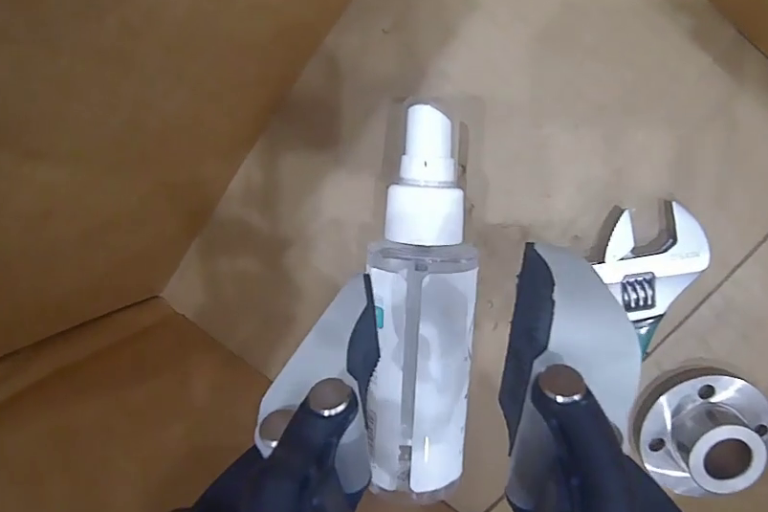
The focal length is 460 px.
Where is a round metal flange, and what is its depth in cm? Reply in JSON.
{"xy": [703, 427], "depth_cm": 17.1}
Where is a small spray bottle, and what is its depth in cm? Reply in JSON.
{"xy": [423, 272], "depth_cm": 14.2}
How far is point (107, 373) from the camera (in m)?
0.15
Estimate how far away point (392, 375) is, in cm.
14.9
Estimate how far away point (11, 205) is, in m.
0.09
